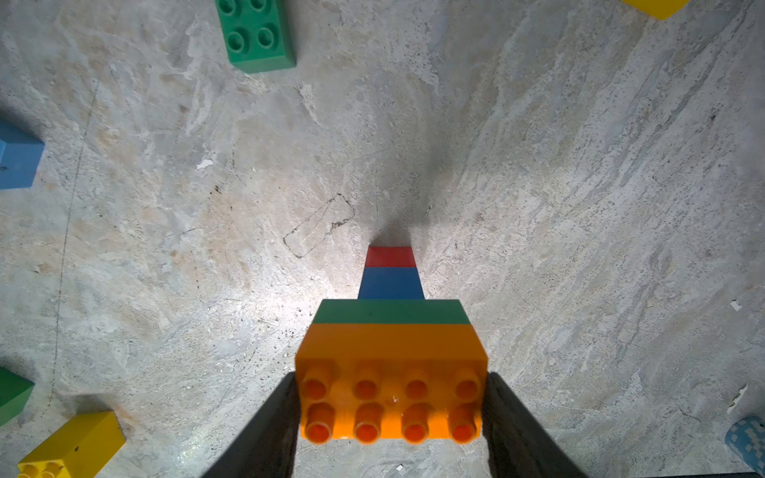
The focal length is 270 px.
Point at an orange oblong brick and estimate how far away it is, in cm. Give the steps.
Pixel: (391, 385)
Opposite edges: (297, 382), (483, 383)
Size in the image = √((483 - 297)² + (383 - 382)²) = 186 px
Real size ≈ 6.0 cm
Distance from the camera = focal length · real size / size in the image = 270 · 6.0 / 186 = 8.7 cm
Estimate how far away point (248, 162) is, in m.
0.181
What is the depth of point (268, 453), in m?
0.069
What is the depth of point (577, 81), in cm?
17.6
